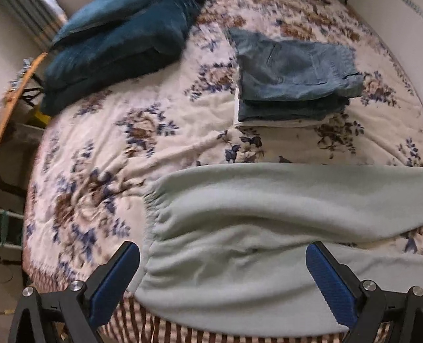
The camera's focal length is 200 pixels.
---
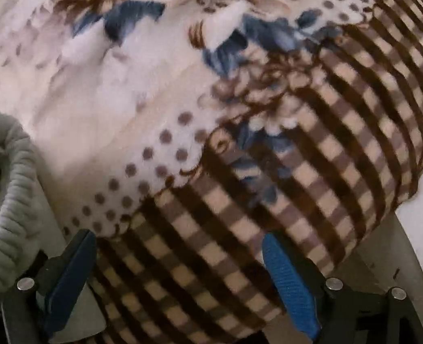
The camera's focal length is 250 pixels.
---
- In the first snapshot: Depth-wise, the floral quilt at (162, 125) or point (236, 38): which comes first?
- Point (236, 38).
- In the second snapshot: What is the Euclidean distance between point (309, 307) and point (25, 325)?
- Approx. 8.3 cm.
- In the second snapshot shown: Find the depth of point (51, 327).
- Approx. 5.3 cm.
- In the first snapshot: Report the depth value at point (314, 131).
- Approx. 47.7 cm.
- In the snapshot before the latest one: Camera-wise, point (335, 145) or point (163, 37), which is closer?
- Point (335, 145).
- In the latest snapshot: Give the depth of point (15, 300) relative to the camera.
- Approx. 5.1 cm.
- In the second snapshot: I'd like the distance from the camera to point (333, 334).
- Approx. 4.9 cm.
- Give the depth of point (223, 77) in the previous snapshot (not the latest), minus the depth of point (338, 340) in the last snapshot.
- 54.4 cm.
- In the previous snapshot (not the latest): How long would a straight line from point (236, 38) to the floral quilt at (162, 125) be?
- Approx. 32.3 cm.
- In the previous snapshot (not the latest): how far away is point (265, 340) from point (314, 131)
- Approx. 53.4 cm.
